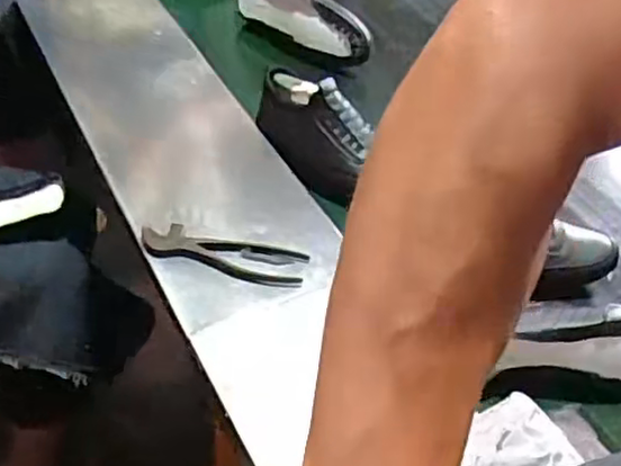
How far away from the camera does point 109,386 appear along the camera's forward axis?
1.166m

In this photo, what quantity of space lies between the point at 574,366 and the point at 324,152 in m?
0.420

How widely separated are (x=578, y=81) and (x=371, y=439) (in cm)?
14.2

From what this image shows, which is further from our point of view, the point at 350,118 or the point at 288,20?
the point at 288,20

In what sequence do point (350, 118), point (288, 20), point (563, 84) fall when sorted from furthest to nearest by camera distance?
point (288, 20), point (350, 118), point (563, 84)

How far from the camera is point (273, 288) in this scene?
32.43 inches

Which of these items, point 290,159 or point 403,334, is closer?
point 403,334

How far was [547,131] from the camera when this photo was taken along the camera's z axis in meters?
0.242

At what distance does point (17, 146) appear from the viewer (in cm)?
155.4

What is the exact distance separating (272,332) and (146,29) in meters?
0.894

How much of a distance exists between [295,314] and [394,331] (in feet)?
1.786

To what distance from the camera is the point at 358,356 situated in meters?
0.258

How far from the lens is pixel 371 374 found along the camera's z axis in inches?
10.06

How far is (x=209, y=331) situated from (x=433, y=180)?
56.3 cm

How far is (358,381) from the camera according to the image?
258 mm

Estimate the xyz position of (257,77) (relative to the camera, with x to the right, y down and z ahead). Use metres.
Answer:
(-0.088, -0.260, 1.231)

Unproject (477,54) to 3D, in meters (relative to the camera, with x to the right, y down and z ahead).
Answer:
(0.059, -0.063, 0.258)

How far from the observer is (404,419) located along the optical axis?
0.254 meters

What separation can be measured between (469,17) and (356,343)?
0.125m

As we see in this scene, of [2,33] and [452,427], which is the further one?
[2,33]

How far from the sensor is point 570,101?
9.52 inches

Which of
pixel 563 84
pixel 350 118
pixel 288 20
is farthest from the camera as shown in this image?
pixel 288 20

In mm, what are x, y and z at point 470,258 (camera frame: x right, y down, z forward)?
(55, 9, 247)
